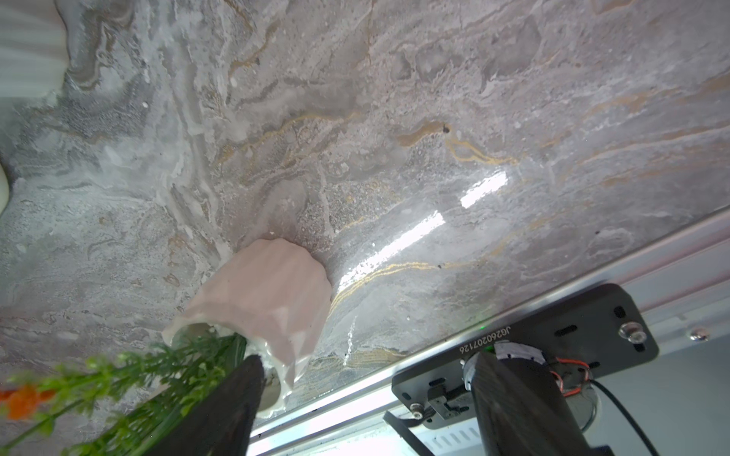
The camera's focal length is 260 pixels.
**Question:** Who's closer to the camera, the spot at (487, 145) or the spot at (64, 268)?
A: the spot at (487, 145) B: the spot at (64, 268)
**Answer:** A

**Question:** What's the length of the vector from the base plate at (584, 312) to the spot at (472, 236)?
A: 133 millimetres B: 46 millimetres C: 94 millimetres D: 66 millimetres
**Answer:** C

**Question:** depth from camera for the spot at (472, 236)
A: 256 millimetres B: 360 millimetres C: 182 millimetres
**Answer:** C

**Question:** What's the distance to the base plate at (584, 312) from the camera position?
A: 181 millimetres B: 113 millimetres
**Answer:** A

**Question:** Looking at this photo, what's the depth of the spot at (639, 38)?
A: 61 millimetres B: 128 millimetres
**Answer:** B

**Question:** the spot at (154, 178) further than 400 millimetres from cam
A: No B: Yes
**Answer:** A

